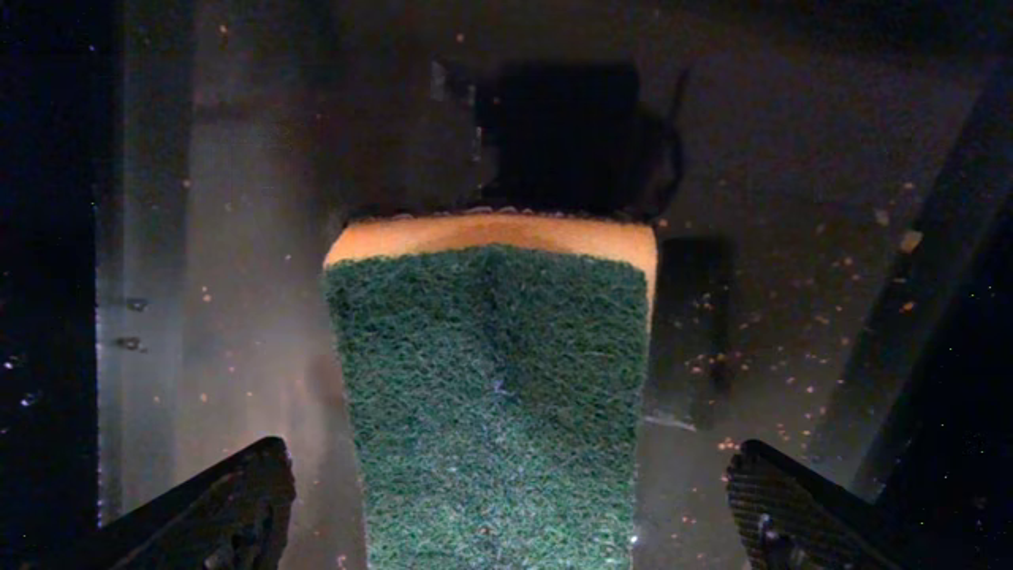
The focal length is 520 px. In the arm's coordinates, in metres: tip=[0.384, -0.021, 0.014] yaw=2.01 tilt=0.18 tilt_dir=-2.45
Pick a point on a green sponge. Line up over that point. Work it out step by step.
Green sponge: at (493, 414)
Going straight down, the gripper lands at: (512, 467)
Offset right in the image ≈ -0.003 m
Offset up in the image ≈ 0.012 m
Image right, in the arm's axes = (cos(yaw), sin(yaw)) = (cos(2.01), sin(2.01)) = (-0.425, 0.905)
Image up, in the arm's axes = (-sin(yaw), cos(yaw)) = (-0.905, -0.425)
Move = offset right · image right + offset up · image up = -0.003 · (-0.425, 0.905) + 0.012 · (-0.905, -0.425) = (-0.010, -0.008) m
Goal = tip + move = (0.384, -0.021) + (-0.010, -0.008) = (0.374, -0.029) m
Distance to move = √((-0.010)² + (-0.008)²) = 0.013 m
Already lined up (within 0.02 m)? 0.013 < 0.02, so yes
